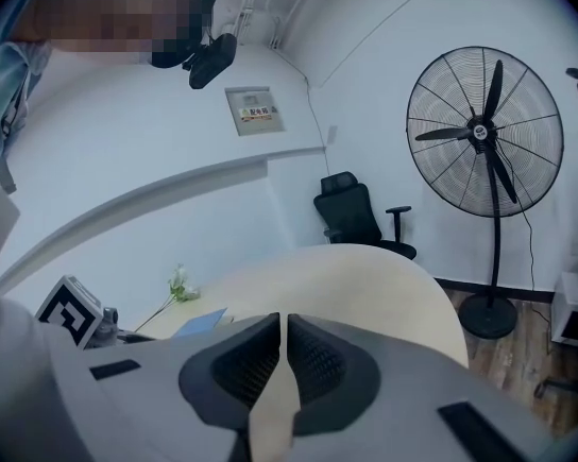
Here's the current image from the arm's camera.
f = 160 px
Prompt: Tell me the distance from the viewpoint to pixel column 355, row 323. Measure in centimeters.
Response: Roughly 23 centimeters.

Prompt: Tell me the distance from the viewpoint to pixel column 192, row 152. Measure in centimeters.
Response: Roughly 105 centimeters.

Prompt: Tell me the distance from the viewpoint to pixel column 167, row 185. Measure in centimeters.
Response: Roughly 108 centimeters.

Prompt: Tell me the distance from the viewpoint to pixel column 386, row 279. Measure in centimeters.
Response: Roughly 32 centimeters.

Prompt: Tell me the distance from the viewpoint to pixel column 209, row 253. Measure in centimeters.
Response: Roughly 123 centimeters.

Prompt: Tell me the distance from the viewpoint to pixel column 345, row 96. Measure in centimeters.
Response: Roughly 121 centimeters.

